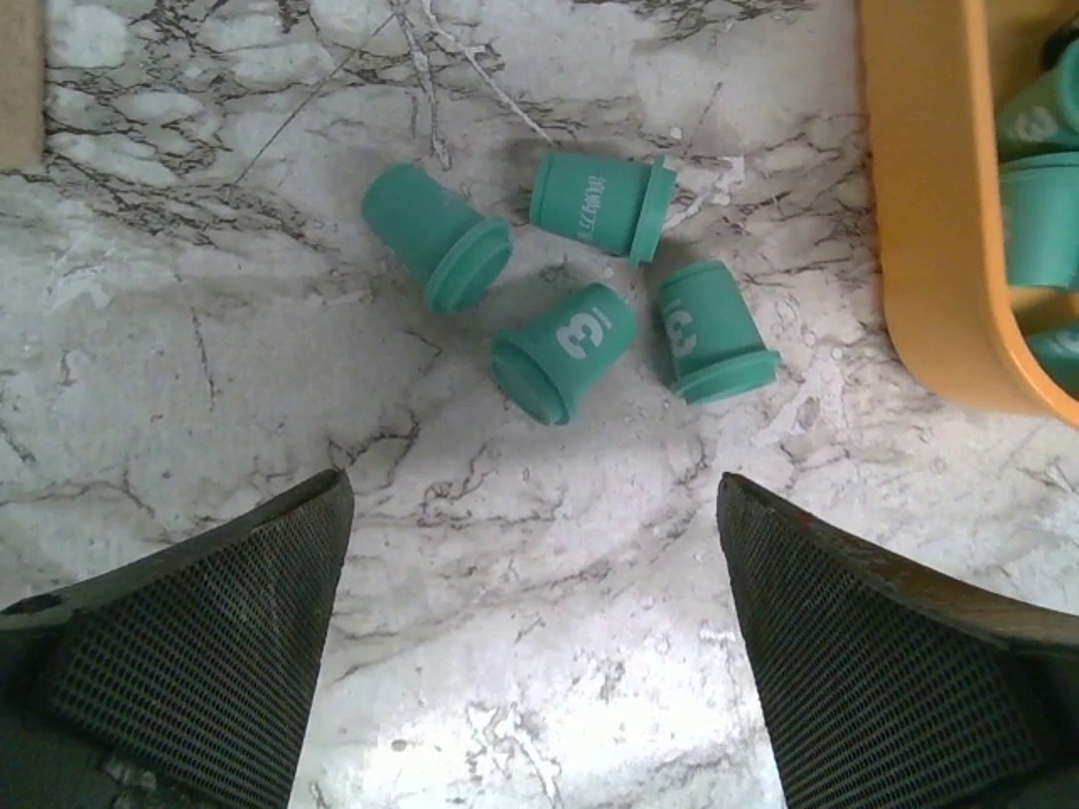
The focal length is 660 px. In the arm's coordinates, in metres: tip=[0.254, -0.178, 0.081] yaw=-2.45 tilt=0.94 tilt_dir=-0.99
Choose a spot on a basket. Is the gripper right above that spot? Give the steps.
Basket: at (926, 255)
Spot straight below the gripper: (488, 472)
Gap right in the picture: about 0.136 m
Gap up in the picture: about 0.069 m
Picture right, in the arm's axes = (cos(yaw), sin(yaw)) = (cos(-2.45), sin(-2.45)) = (-0.770, -0.638)
Picture up, in the arm's axes = (-sin(yaw), cos(yaw)) = (0.638, -0.770)
Move = gap right * picture right + gap up * picture up = 0.136 * (-0.770, -0.638) + 0.069 * (0.638, -0.770) = (-0.061, -0.140) m
Goal = tip + move = (0.254, -0.178) + (-0.061, -0.140) = (0.193, -0.318) m
Length of the move = sqrt((-0.061)^2 + (-0.140)^2) = 0.153 m
Lined up (within 0.02 m)? 0.153 >= 0.02, so no
